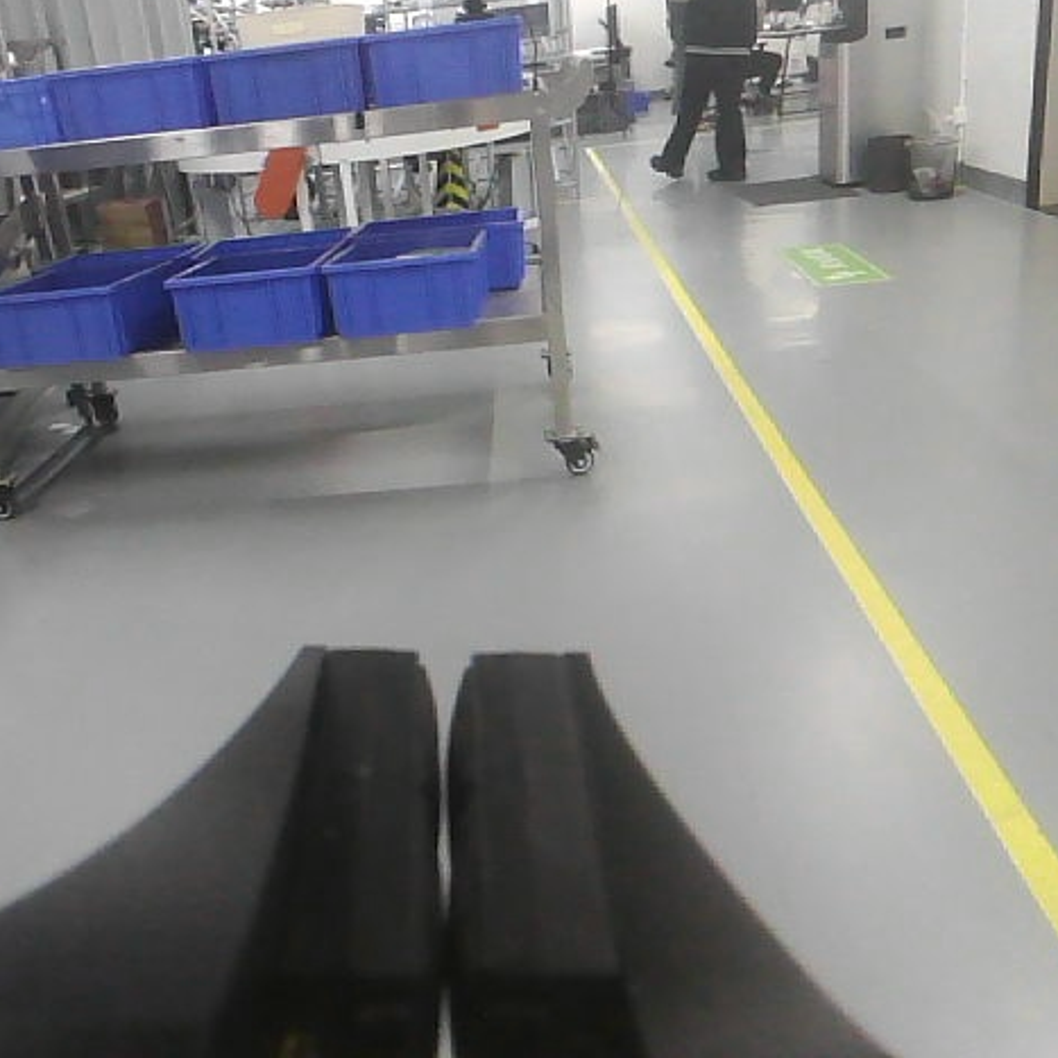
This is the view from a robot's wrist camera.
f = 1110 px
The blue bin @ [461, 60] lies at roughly 2.4 meters from the camera.
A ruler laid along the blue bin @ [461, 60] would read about 0.3 meters.
